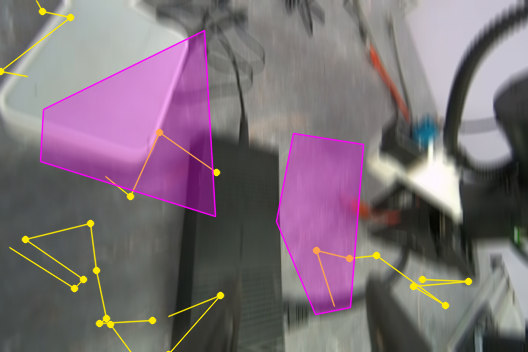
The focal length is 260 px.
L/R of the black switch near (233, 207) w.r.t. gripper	left
